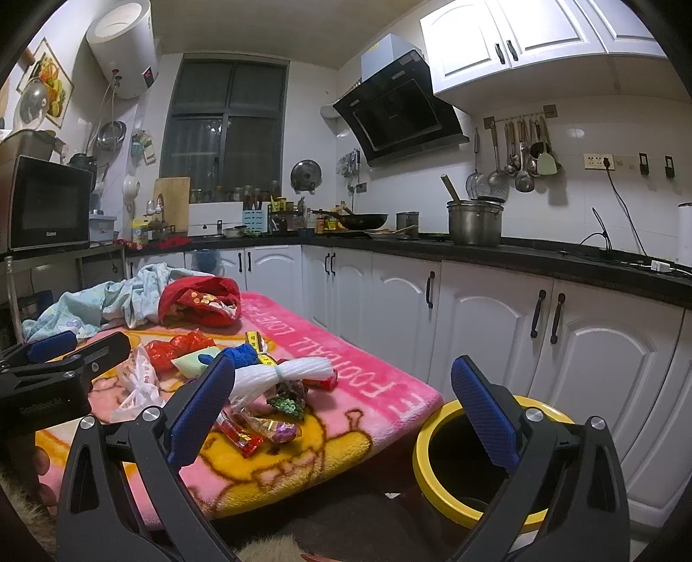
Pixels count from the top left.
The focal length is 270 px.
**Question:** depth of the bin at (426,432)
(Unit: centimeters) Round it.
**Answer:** Approx. 32 cm

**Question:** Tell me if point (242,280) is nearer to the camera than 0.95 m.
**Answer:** No

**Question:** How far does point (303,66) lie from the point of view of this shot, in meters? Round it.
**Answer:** Approx. 2.15 m

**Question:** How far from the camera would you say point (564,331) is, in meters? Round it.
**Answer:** Approx. 0.48 m

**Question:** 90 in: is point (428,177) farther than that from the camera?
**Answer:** No

